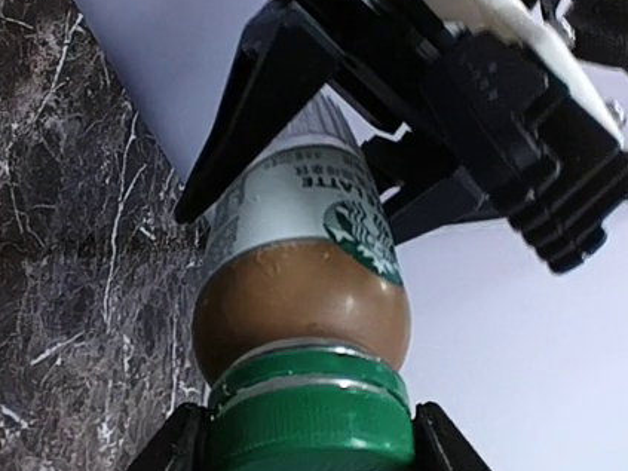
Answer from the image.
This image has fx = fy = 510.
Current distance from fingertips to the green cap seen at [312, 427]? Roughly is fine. About 2 cm.
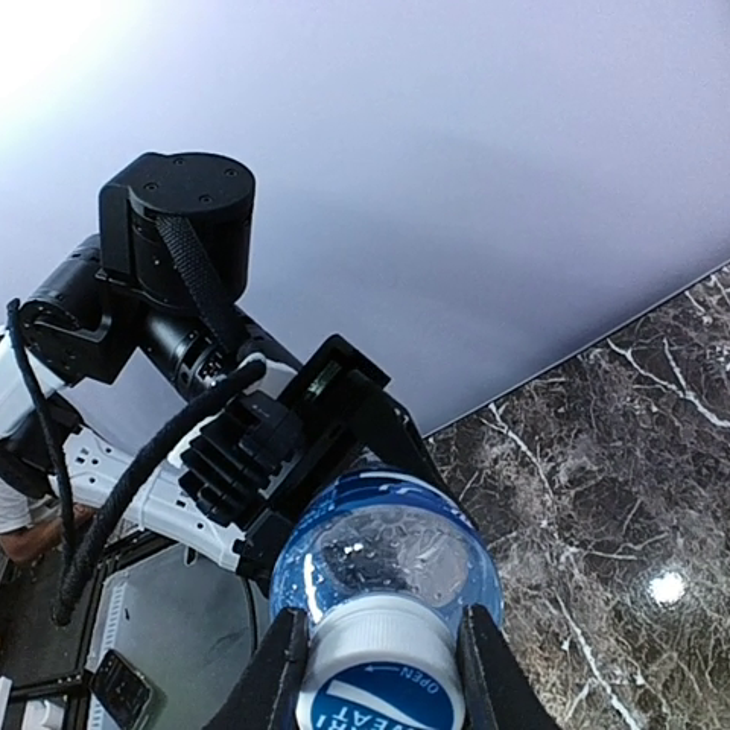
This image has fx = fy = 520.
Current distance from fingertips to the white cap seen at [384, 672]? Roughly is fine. About 2 cm.
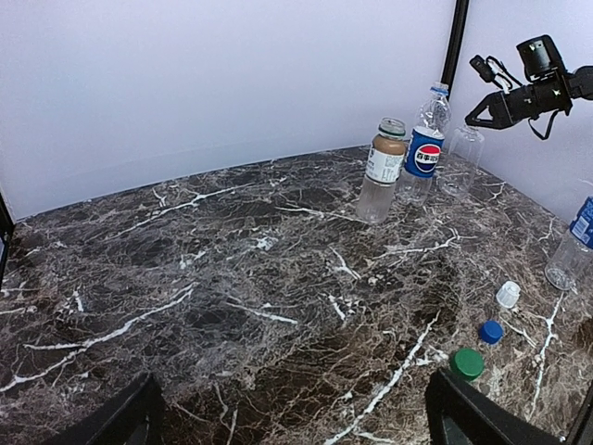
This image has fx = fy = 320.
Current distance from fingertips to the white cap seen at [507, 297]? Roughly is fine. About 41 cm.
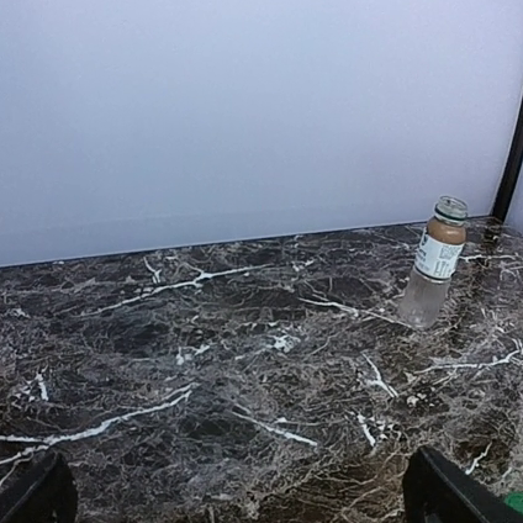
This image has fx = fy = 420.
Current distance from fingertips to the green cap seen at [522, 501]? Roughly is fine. About 35 cm.
